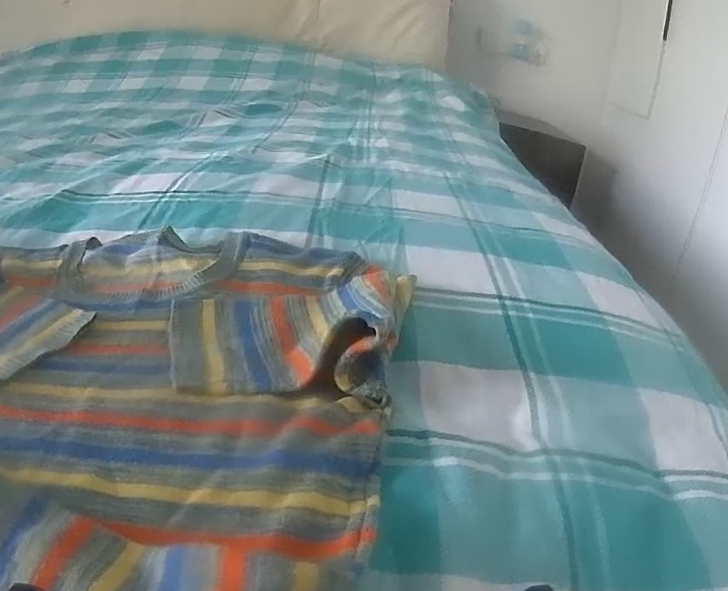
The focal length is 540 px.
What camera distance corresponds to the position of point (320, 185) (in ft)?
2.060

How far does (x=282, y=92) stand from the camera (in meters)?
1.263

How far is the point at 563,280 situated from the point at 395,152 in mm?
445

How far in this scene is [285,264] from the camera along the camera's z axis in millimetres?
435

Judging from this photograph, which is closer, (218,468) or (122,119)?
(218,468)

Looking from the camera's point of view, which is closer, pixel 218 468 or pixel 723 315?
pixel 218 468

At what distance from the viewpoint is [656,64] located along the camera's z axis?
4.629ft

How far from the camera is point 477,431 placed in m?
0.300

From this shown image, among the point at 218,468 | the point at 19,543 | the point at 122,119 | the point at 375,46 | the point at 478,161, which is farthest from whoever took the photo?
the point at 375,46

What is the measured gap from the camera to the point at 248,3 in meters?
1.455

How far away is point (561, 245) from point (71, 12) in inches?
65.44

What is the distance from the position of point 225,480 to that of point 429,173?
596mm

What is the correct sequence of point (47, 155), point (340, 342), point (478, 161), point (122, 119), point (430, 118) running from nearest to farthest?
1. point (340, 342)
2. point (47, 155)
3. point (478, 161)
4. point (122, 119)
5. point (430, 118)

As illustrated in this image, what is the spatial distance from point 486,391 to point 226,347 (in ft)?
0.552

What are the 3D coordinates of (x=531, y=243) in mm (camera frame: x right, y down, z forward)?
(176, -61, 550)

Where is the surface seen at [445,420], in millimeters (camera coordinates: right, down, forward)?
(48, 71, 304)

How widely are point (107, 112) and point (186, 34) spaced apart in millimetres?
490

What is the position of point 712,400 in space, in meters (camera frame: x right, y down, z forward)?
(0.295, 0.065, 0.377)

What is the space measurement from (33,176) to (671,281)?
58.33 inches

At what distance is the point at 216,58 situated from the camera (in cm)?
136.3

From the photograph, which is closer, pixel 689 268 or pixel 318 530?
pixel 318 530

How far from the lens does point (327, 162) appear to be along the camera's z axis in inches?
28.78

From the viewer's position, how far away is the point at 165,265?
0.418 metres
